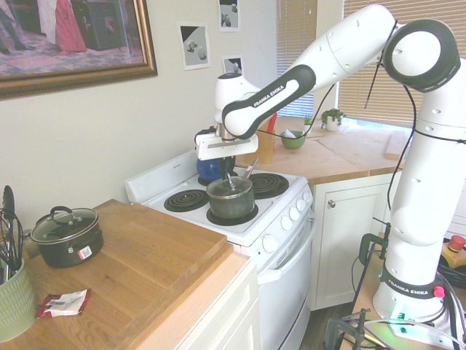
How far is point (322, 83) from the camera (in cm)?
63.0
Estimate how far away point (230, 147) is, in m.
0.909
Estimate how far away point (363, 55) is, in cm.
57.8
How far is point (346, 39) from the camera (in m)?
0.572
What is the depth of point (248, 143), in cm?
92.2
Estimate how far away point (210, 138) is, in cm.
86.8
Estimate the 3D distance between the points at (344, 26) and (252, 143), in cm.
43.1
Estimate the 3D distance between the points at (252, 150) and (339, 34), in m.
0.442
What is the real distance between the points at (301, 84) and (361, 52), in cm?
12.7
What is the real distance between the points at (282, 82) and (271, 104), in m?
0.056
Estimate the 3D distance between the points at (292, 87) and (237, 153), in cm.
34.4
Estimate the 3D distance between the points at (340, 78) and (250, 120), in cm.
21.7
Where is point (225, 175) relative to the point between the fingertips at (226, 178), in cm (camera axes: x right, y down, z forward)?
-0.2, -1.0, -2.2
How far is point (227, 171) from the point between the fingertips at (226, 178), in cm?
3.1
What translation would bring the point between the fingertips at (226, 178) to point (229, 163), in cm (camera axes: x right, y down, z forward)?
1.3, -4.8, -4.3
